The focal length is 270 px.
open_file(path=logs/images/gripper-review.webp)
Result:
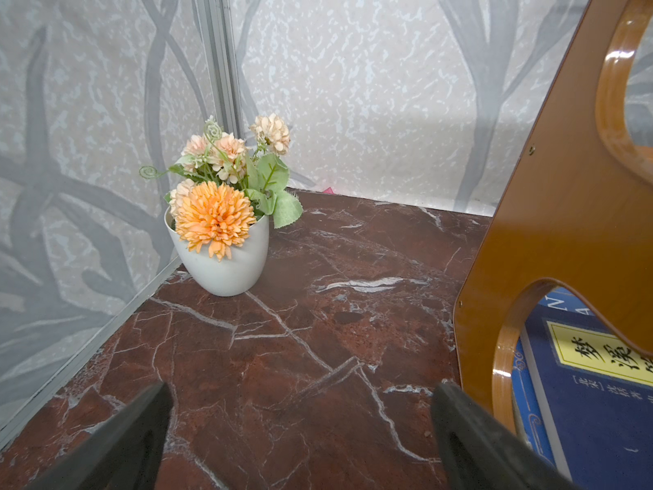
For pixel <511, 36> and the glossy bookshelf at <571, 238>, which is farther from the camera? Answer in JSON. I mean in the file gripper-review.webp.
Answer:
{"estimate": "pixel <511, 36>"}
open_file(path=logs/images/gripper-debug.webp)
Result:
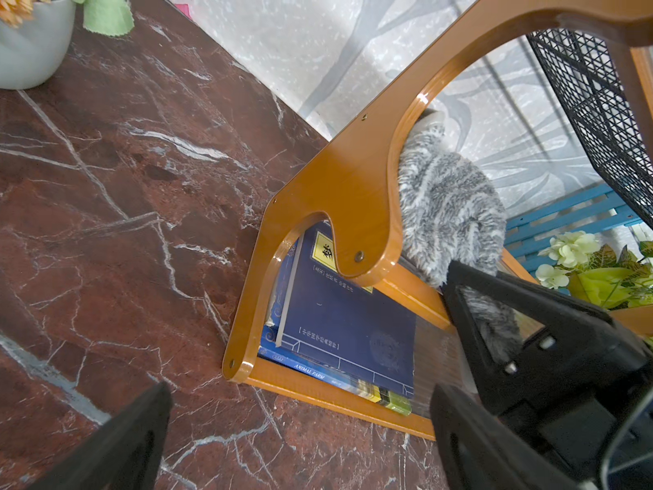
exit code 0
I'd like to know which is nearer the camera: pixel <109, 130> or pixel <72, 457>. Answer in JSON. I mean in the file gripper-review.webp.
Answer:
{"estimate": "pixel <72, 457>"}
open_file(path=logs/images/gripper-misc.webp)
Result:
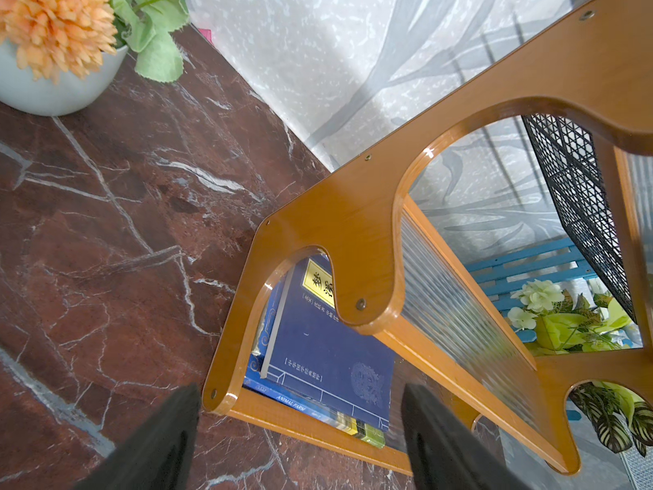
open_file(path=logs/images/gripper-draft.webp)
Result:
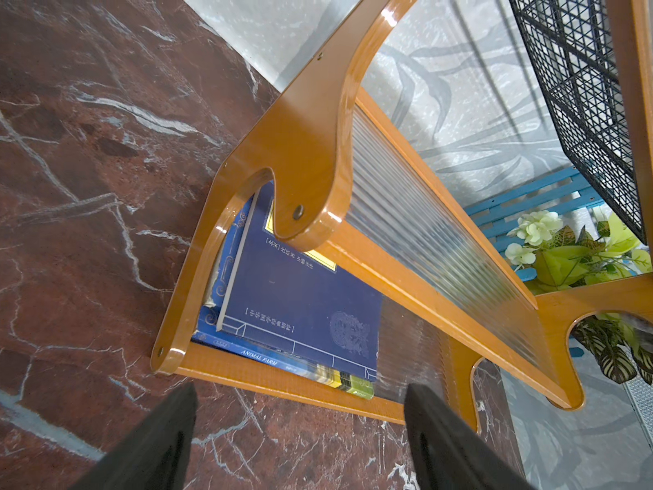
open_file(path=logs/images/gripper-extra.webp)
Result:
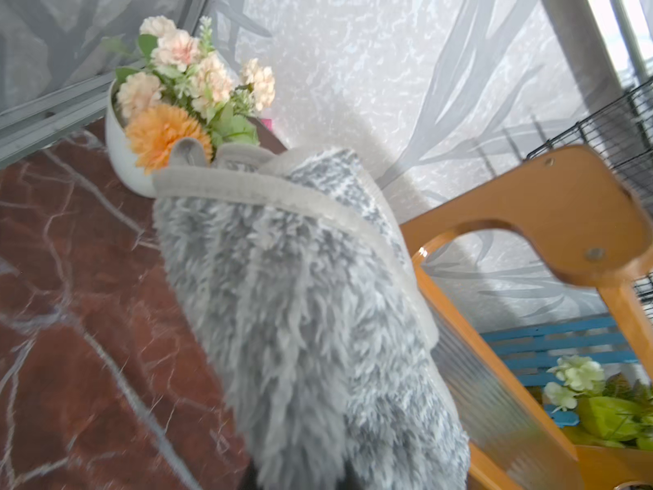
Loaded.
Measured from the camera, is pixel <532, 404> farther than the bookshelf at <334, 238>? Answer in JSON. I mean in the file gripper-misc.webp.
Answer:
{"estimate": true}
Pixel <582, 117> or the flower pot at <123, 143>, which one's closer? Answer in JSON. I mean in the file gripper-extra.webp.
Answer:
{"estimate": "flower pot at <123, 143>"}
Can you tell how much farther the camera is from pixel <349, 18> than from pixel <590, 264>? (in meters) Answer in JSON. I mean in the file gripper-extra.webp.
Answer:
{"estimate_m": 0.229}
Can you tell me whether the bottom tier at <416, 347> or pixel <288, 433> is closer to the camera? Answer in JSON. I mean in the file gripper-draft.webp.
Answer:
{"estimate": "pixel <288, 433>"}
